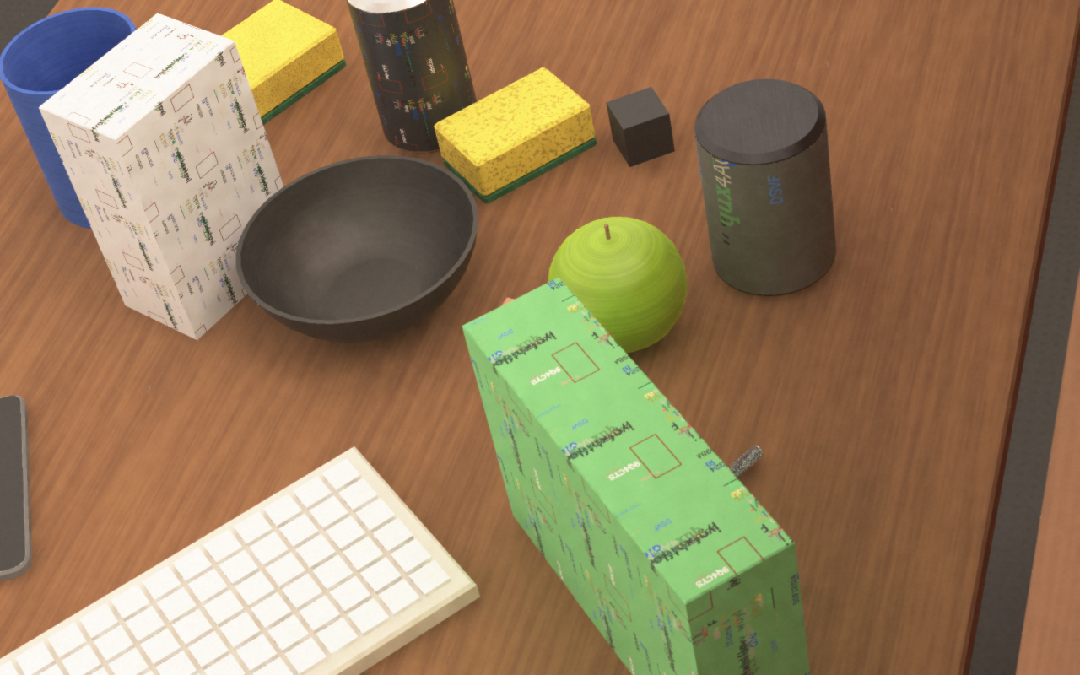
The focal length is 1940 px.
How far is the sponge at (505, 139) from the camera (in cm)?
126.3
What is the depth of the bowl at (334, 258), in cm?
116.9
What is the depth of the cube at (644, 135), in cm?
122.7
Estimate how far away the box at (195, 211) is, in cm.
119.8
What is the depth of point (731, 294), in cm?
115.2
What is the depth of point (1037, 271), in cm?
114.4
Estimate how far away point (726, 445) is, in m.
1.069
